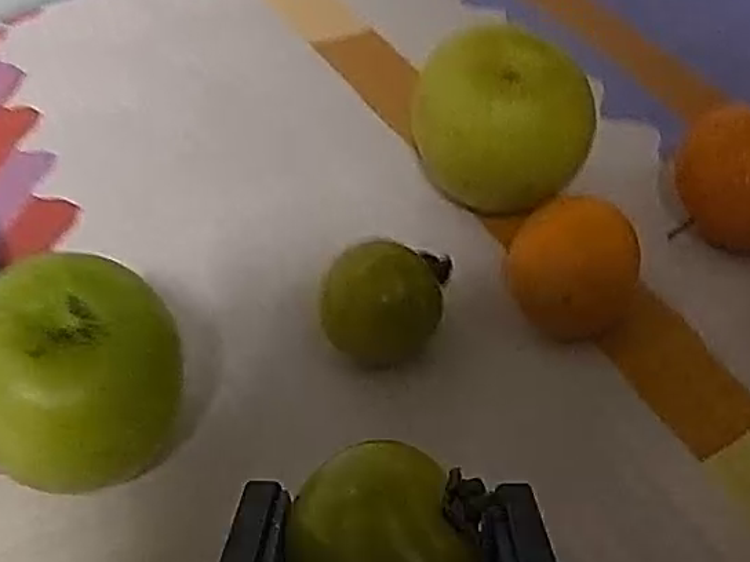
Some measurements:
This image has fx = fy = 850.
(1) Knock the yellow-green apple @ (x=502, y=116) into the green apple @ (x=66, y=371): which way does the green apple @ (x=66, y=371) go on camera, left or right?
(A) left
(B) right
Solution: A
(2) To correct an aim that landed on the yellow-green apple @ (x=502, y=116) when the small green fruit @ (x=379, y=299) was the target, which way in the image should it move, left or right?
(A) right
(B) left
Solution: B
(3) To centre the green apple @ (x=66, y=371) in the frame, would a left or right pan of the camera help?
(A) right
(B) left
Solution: B
